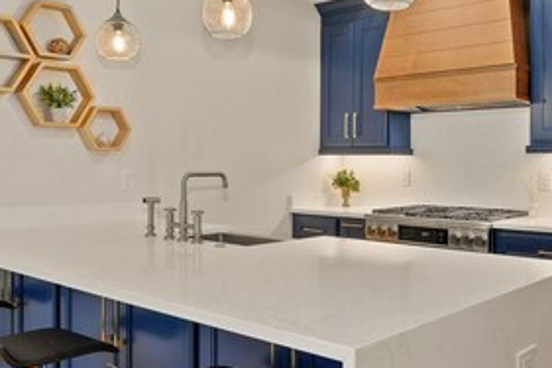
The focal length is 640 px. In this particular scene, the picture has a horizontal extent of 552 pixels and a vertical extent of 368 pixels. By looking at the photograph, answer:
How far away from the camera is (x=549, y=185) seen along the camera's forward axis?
412cm

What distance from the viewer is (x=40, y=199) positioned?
3.78 metres

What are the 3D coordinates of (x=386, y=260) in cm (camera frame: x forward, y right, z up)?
(232, 41, -28)

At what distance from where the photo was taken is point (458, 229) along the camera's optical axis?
3.84 meters

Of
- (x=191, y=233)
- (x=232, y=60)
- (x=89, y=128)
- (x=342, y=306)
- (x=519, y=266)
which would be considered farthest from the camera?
(x=232, y=60)

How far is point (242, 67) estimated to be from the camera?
15.5ft

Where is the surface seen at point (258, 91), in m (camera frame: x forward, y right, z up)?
(4.85, -0.11, 0.69)

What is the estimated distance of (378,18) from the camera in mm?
4836

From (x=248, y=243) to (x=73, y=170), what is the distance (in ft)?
4.04

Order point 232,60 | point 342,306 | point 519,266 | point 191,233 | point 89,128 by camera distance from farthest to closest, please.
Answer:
point 232,60, point 89,128, point 191,233, point 519,266, point 342,306

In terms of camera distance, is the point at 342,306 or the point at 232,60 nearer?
the point at 342,306

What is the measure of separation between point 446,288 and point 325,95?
3.63 meters

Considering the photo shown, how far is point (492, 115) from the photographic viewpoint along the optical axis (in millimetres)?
4402

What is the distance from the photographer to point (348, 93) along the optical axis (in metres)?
5.09

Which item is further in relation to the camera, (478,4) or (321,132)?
(321,132)

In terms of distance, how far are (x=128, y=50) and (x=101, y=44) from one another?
0.41 ft

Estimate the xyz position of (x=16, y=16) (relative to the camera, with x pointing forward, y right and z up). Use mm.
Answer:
(3657, -1352, 893)

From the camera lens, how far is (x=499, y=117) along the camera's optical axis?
436 centimetres

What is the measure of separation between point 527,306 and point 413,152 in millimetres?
3173

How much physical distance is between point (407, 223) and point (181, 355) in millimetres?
2269

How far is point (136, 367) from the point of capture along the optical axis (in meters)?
2.45

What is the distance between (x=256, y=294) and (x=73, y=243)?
1472mm
